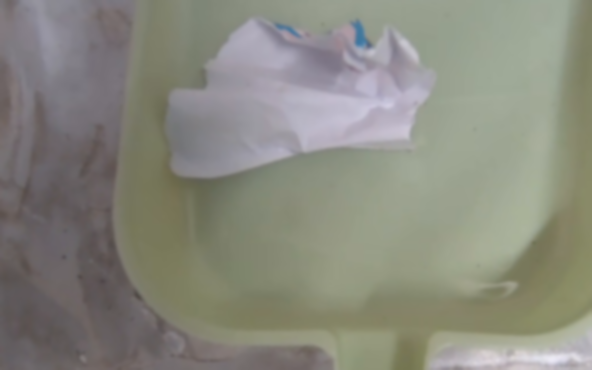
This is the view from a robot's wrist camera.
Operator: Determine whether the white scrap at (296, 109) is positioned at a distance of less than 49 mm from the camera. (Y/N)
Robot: N
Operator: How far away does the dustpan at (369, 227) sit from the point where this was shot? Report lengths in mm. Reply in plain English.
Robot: The camera is 109 mm from the dustpan at (369, 227).
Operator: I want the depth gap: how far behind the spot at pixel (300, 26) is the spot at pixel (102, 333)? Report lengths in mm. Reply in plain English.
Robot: By about 26 mm.
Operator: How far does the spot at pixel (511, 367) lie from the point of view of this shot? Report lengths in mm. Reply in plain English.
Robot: About 113 mm.
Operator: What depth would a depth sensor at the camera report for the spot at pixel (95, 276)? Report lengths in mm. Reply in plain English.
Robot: I'd estimate 154 mm.
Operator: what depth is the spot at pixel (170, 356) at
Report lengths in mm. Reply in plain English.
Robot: Somewhere near 145 mm.
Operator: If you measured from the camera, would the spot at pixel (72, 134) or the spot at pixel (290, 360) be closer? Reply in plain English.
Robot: Should be the spot at pixel (290, 360).
